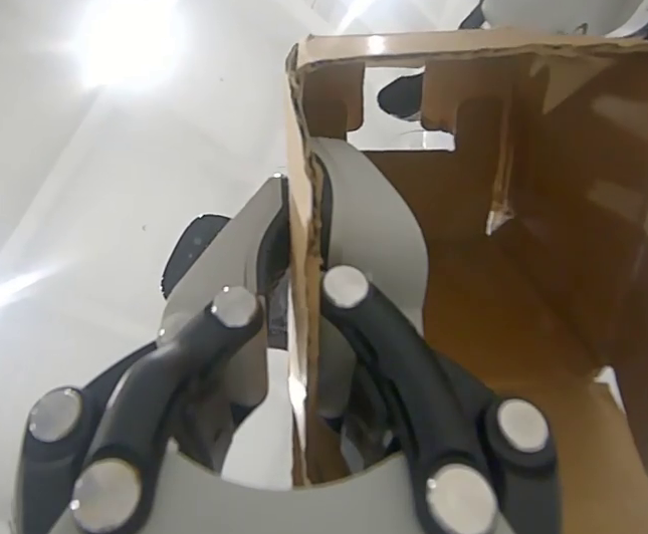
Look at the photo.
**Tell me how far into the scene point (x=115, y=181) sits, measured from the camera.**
about 3.65 metres

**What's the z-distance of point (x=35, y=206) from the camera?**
about 3.46 metres

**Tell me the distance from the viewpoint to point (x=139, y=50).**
about 3.51 metres

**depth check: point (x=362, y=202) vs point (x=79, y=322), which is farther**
point (x=79, y=322)

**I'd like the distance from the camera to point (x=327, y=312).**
about 0.09 metres

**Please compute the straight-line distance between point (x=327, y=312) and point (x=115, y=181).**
about 3.97 metres

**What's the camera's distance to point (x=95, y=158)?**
about 3.56 metres

